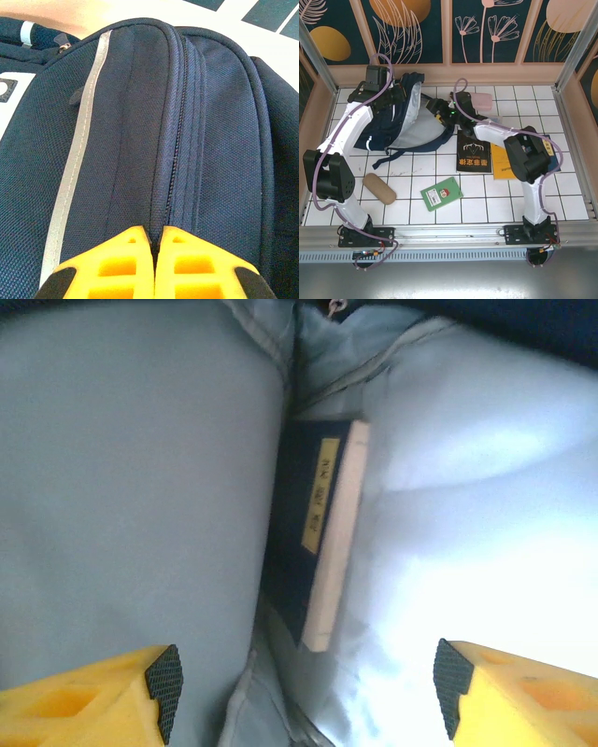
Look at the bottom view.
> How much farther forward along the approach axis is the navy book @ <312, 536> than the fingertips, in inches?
6.6
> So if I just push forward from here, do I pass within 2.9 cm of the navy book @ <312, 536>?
no
